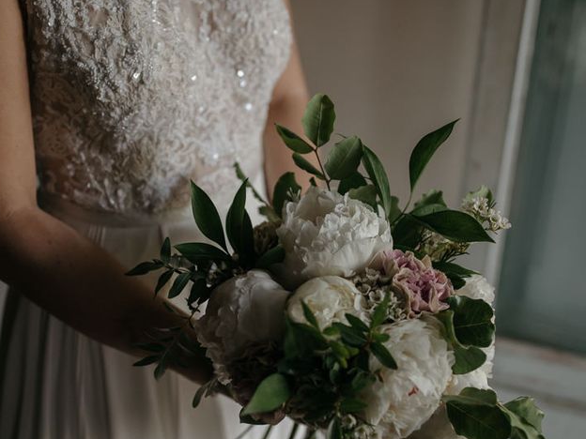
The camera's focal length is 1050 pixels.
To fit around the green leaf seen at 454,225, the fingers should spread 3 centimetres.
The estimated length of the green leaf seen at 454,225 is 8 centimetres.
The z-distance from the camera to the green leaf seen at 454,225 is 99 centimetres.
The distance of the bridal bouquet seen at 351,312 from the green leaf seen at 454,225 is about 16 centimetres.
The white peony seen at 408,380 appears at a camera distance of 89 centimetres.
